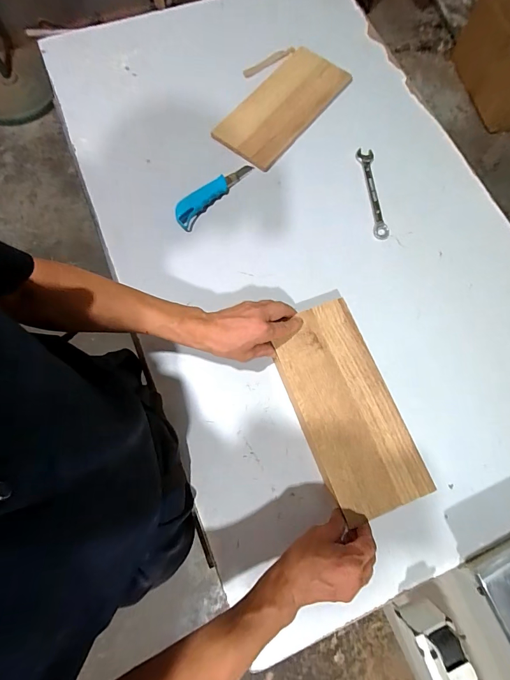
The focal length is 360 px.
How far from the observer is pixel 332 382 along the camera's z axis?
1.694 feet

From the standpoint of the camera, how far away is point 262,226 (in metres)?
0.656

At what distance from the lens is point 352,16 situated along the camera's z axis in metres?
0.766

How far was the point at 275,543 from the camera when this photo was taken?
495 mm

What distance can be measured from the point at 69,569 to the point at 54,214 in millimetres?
1823

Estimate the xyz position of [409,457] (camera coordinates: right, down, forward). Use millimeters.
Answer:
(213, 162, 491)

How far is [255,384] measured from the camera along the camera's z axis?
55.8 cm

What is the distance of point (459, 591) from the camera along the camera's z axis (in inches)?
21.99

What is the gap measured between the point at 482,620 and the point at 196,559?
1075mm

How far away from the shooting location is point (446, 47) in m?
1.841

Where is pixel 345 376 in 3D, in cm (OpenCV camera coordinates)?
(13.2, 5.3, 51.9)

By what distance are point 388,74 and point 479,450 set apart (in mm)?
757

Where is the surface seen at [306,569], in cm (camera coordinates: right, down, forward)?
(5.7, 25.4, 39.5)

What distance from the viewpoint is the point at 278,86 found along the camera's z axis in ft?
2.373

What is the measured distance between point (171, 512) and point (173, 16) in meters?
0.963

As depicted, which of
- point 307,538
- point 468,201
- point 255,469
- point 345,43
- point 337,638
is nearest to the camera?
point 307,538

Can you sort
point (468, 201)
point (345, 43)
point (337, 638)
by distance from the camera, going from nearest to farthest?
point (468, 201)
point (345, 43)
point (337, 638)

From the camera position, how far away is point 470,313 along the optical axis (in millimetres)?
619

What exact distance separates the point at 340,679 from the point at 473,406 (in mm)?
1215

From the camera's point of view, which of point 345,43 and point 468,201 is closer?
point 468,201

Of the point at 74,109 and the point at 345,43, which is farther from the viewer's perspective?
the point at 345,43

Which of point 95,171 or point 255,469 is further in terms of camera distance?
point 95,171

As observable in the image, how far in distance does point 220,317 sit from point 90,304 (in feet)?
0.524
